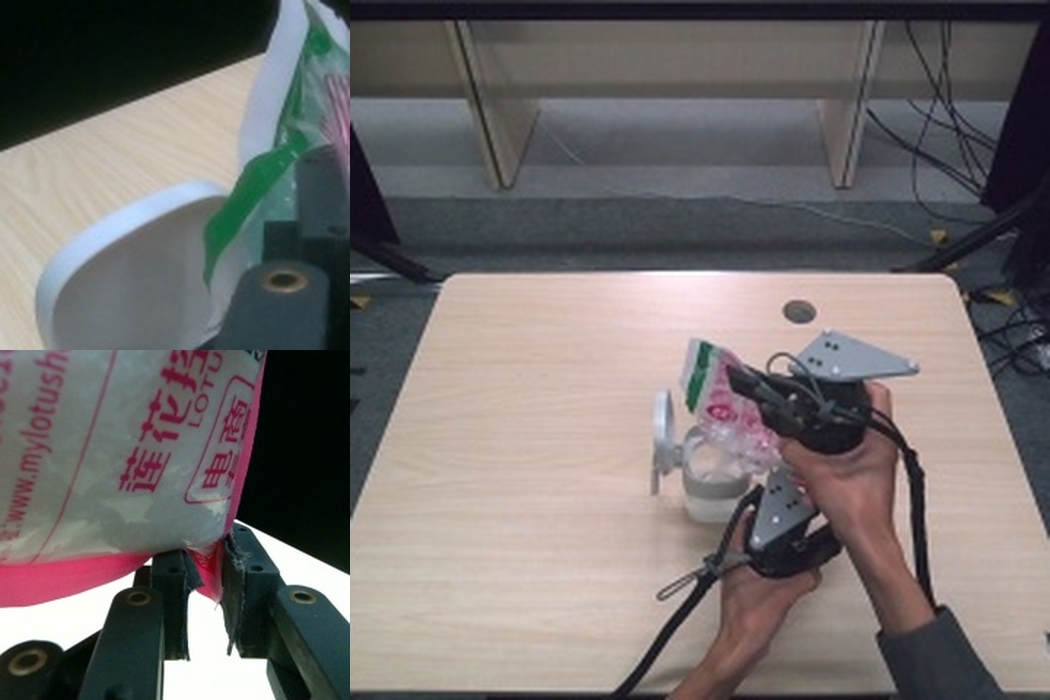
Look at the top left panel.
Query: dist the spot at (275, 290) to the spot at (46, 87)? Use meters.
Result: 0.995 m
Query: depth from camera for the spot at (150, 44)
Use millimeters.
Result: 1118 mm
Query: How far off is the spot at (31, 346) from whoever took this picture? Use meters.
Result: 0.362 m
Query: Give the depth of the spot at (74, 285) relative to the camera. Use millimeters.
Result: 159 mm
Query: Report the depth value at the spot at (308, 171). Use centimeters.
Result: 10.5 cm
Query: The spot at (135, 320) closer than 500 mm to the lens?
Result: yes
